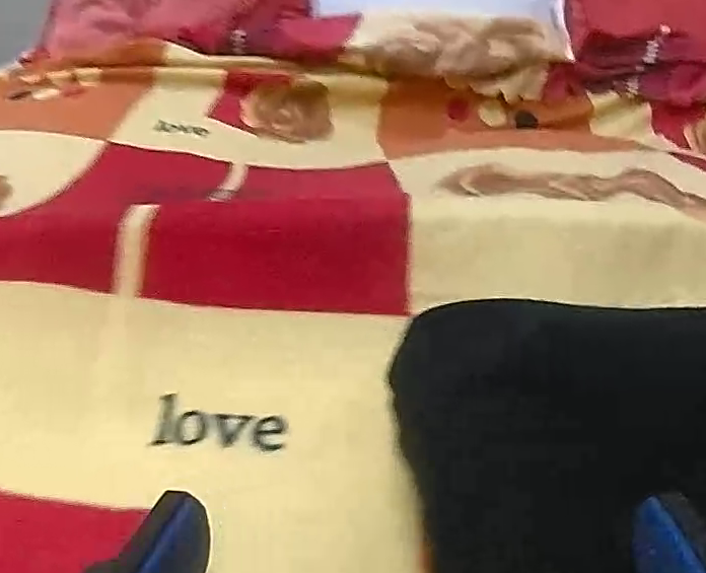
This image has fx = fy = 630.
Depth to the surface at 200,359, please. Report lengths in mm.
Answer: 253 millimeters
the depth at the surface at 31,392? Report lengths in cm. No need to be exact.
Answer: 24 centimeters
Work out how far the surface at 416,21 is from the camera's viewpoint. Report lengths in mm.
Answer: 676 millimeters
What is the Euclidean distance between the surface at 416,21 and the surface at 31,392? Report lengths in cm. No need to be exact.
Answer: 59 centimeters
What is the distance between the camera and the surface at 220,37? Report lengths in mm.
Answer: 708 millimeters
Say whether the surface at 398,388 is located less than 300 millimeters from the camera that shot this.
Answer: yes
